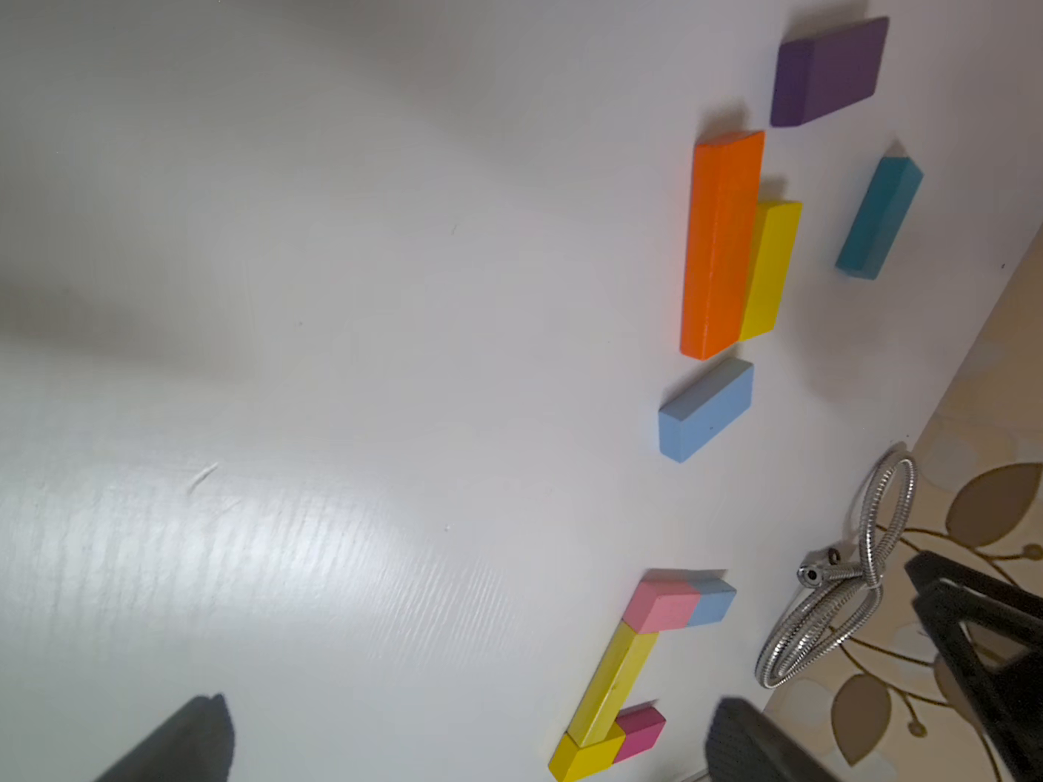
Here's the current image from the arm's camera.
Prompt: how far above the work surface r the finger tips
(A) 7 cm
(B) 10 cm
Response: (B) 10 cm

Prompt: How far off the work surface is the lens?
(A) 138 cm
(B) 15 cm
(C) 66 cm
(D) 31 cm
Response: (B) 15 cm

